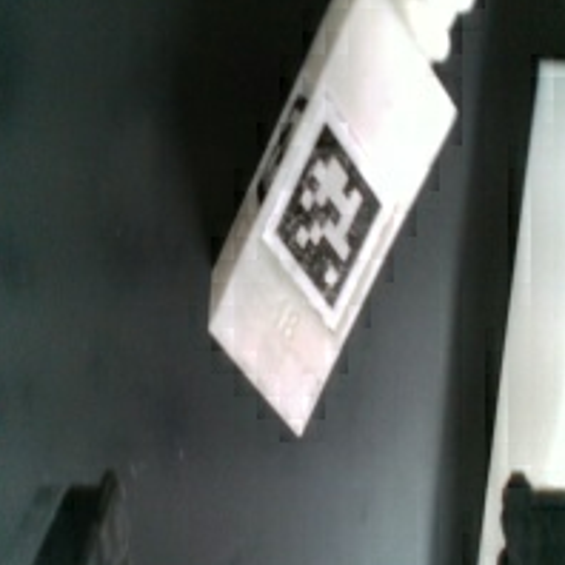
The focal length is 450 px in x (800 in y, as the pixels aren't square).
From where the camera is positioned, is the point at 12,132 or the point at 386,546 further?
the point at 386,546

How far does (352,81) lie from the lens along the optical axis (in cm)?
11.0

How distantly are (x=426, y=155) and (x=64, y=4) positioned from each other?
0.332 feet

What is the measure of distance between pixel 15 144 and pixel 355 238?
98mm

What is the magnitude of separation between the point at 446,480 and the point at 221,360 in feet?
0.282

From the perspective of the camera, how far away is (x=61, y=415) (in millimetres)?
145

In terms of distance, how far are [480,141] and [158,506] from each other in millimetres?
127

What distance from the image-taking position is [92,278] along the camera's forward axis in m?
0.139

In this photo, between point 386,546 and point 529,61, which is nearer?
point 529,61

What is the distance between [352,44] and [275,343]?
0.046m

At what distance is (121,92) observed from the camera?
13.1 cm

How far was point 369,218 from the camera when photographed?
11.6cm

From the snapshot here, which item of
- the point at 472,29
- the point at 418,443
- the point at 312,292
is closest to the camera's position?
the point at 312,292

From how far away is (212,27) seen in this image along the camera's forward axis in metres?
0.131

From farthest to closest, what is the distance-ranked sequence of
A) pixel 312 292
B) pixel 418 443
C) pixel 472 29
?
pixel 418 443
pixel 472 29
pixel 312 292

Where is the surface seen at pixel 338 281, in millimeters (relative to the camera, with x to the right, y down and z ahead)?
(15, 0, 118)

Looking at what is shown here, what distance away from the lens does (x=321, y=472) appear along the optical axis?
0.521 ft

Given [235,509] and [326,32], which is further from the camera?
[235,509]

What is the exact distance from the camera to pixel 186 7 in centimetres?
13.0

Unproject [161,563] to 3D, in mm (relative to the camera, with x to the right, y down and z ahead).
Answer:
(-42, 55, 157)

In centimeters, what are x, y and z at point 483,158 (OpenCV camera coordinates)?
(6.6, -2.3, 14.7)

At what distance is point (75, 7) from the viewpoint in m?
0.126

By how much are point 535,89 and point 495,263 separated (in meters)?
0.034
